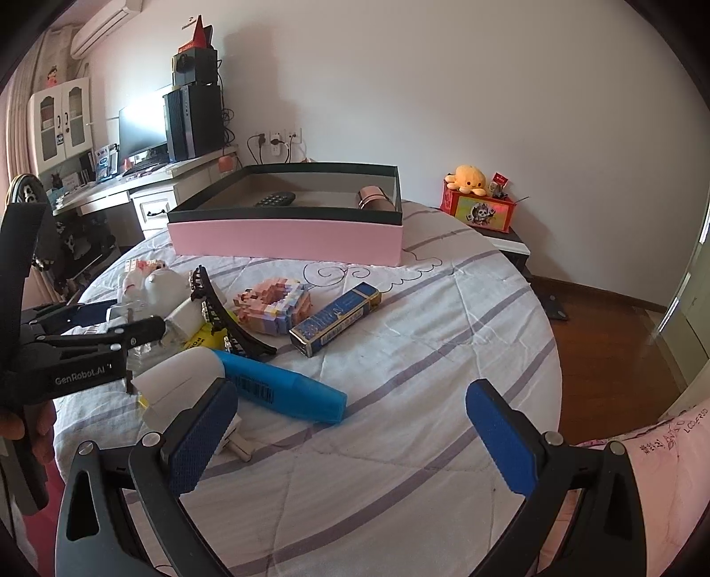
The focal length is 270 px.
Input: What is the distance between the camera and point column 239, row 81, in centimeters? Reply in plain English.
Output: The camera sees point column 239, row 81 at a depth of 97 cm.
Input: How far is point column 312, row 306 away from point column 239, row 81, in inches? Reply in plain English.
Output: The distance from point column 312, row 306 to point column 239, row 81 is 58 in.
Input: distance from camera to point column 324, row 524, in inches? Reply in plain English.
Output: From where the picture was taken, point column 324, row 524 is about 4 in away.
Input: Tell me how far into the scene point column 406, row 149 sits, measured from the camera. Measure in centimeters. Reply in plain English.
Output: The distance from the camera to point column 406, row 149 is 115 cm.
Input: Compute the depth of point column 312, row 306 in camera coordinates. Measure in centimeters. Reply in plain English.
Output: Relative to the camera, point column 312, row 306 sits at a depth of 22 cm.
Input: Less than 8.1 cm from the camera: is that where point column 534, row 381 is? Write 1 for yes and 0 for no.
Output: 0
